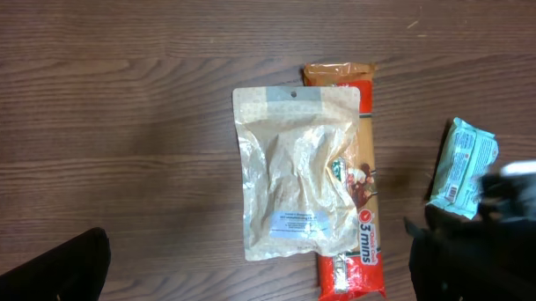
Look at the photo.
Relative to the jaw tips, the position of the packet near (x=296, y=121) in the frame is higher.
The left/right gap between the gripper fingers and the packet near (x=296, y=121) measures 5.2 cm right.
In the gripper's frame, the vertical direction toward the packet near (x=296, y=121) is down.
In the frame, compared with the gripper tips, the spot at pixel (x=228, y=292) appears lower.
